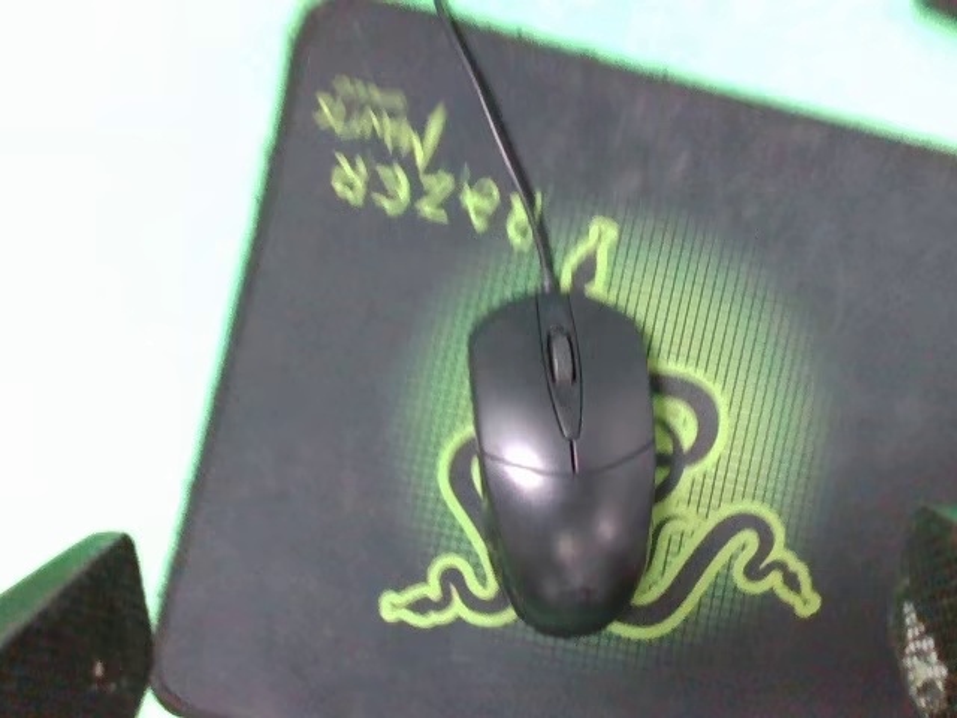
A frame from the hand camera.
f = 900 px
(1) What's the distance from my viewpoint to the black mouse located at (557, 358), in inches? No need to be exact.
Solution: 11 inches.
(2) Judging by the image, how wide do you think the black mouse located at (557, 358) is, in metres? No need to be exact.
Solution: 0.05 metres.
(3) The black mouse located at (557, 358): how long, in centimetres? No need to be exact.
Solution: 11 centimetres.
